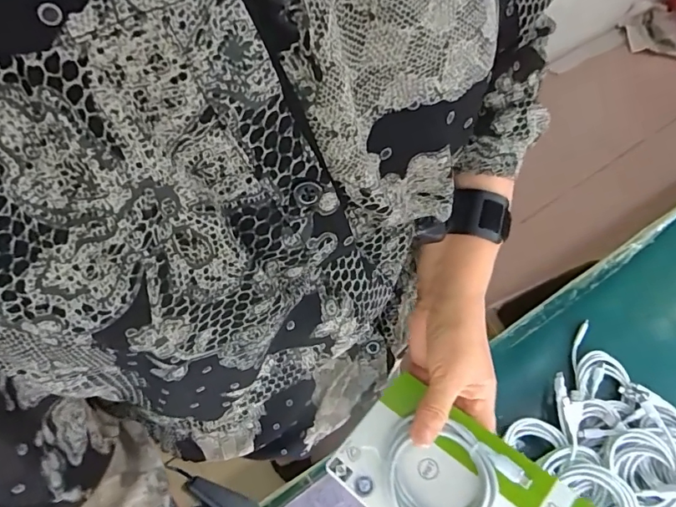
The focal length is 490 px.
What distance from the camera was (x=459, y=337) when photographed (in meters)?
0.35

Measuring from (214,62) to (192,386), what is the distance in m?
0.17

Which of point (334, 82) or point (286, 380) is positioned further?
point (286, 380)

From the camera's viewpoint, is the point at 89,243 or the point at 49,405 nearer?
the point at 89,243

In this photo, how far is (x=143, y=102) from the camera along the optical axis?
165 mm

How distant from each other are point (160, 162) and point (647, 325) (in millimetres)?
804

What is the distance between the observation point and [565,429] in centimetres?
55.4

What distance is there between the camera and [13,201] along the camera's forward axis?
16.0 cm

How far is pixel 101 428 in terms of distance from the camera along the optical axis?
34.1 cm

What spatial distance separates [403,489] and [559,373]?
35.1 cm

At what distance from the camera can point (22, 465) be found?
0.27 metres

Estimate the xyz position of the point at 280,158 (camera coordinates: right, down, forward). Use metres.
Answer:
(-0.022, -0.036, 0.194)

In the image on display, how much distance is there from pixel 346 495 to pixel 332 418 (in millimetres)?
193

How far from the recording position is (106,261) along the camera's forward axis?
176 mm

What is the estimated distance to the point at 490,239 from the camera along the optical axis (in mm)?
367

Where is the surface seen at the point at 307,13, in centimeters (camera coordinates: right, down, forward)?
(-1.0, -7.9, 16.8)

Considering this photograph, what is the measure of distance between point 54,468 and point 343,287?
20.7cm

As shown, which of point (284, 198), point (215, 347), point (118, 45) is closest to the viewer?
point (118, 45)

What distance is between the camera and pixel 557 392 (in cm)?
59.3

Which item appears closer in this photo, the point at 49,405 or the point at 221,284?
the point at 221,284

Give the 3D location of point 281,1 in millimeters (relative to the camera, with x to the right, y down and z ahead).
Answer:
(-18, -82, 166)

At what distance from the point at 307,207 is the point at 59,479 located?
23.7cm

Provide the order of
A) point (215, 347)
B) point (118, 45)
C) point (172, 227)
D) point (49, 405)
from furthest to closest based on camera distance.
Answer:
point (49, 405)
point (215, 347)
point (172, 227)
point (118, 45)
